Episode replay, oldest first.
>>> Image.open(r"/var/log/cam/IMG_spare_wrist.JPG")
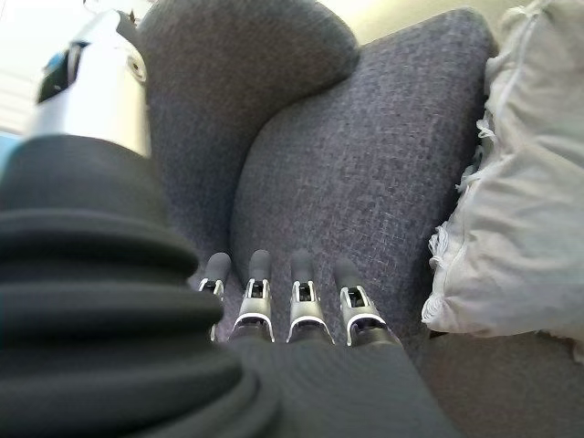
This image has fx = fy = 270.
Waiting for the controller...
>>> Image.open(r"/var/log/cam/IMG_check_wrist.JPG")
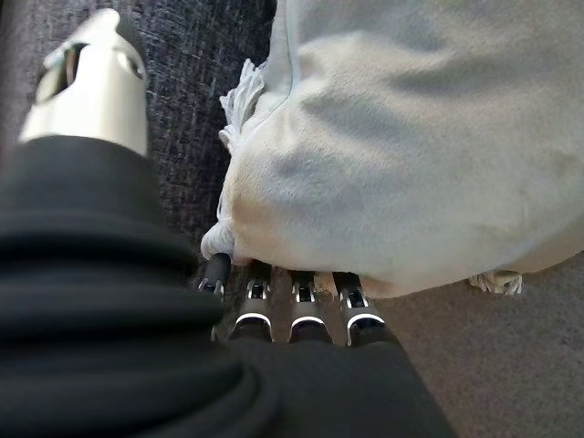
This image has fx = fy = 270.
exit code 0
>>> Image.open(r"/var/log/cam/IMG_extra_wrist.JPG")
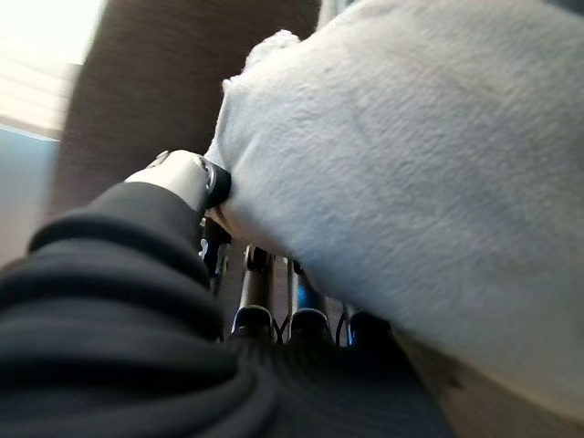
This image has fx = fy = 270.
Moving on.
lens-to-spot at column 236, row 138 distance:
3.4 inches
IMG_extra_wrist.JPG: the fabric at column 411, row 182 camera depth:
2.4 inches
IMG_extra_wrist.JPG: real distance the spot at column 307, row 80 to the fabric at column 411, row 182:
1.6 inches
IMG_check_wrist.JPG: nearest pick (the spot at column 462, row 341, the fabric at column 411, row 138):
the fabric at column 411, row 138
